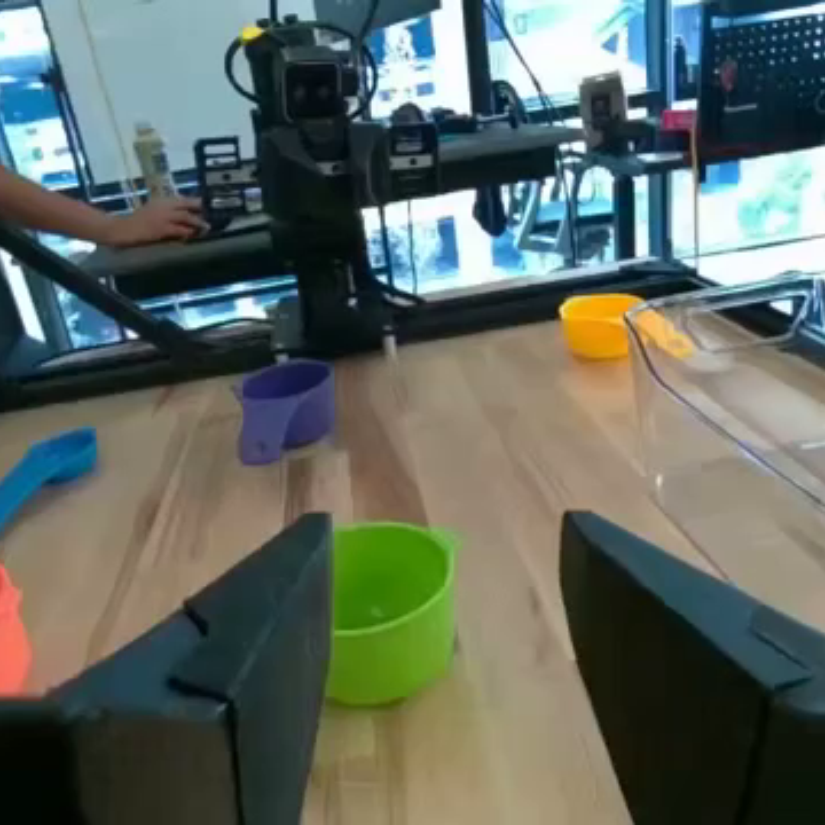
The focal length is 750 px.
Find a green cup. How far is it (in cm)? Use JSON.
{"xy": [395, 564], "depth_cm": 35.4}
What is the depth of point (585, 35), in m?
2.75
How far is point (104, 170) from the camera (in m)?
2.62
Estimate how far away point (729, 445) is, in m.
0.47
